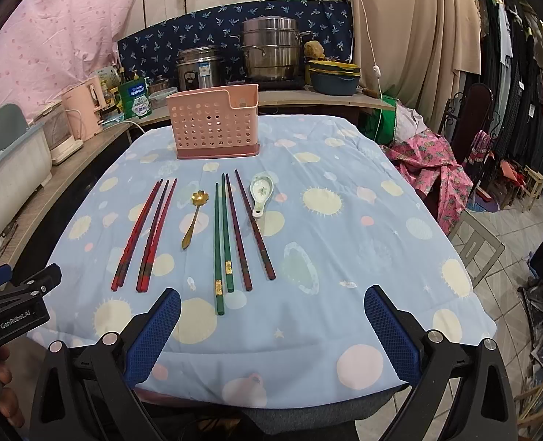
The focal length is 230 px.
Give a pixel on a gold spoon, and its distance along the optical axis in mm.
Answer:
[194,219], 326 mm

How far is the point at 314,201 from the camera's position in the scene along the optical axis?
0.34 metres

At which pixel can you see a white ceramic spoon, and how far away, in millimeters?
(260, 193), 359 millimeters

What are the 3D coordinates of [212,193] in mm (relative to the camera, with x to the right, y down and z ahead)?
(-99, -46, 369)

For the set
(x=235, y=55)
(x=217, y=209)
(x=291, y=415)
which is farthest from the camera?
(x=235, y=55)

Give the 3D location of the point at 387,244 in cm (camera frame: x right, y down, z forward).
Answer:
(15.6, 3.2, 27.6)

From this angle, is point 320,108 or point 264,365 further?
point 320,108

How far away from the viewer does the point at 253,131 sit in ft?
1.43

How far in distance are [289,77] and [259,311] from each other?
1.02 m

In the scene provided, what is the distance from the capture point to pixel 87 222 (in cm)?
32.9

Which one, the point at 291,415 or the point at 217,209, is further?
the point at 217,209

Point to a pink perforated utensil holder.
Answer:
[213,124]

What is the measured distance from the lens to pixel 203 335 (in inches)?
7.80

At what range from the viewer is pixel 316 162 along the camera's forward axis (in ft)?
1.41

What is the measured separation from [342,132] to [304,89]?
53.0 cm

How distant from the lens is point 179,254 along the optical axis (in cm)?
27.6

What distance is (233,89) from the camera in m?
0.42

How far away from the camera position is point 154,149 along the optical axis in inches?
20.65

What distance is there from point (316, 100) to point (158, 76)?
946mm

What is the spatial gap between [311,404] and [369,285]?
0.15 m

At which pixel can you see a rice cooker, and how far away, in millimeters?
(198, 68), 868 millimeters
